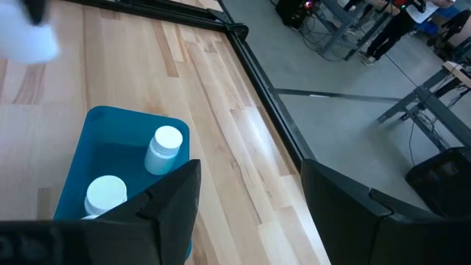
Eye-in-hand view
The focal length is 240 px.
For it to be horizontally centred in the picture, the round white cap @ (107, 196) would have to travel to the right.
Looking at the image, the round white cap @ (107, 196) is positioned relative to the bottle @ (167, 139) in this vertical direction: down.
The correct sideways move for the gripper to avoid the bottle is to the right.
